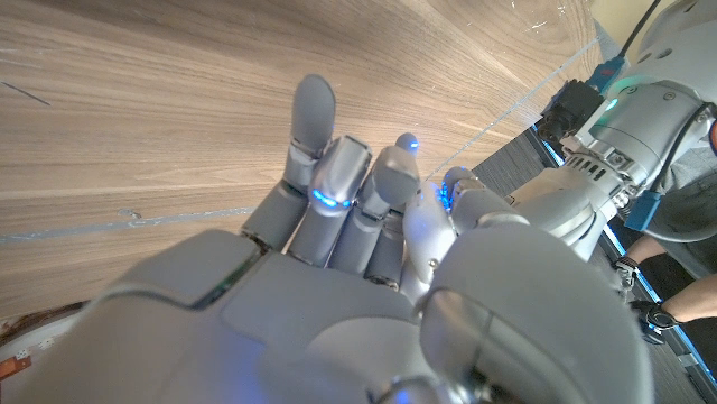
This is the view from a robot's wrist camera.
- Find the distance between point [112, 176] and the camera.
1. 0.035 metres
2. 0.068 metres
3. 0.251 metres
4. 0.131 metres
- 3
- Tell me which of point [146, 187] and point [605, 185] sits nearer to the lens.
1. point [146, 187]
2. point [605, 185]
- 2
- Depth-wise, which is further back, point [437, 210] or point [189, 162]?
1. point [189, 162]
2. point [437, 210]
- 1
